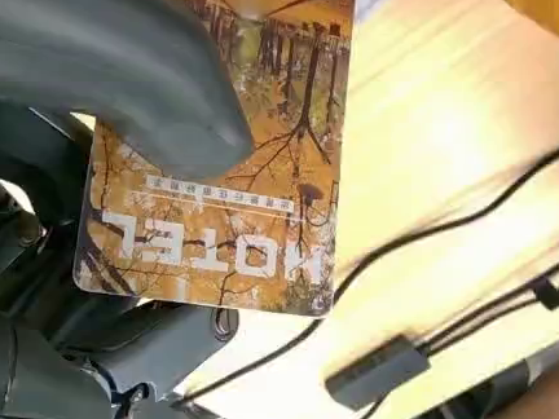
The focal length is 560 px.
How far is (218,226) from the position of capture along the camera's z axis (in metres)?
0.122

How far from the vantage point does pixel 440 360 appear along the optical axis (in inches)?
23.26

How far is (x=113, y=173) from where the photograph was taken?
0.112m

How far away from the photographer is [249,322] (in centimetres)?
40.0

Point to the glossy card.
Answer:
(282, 115)
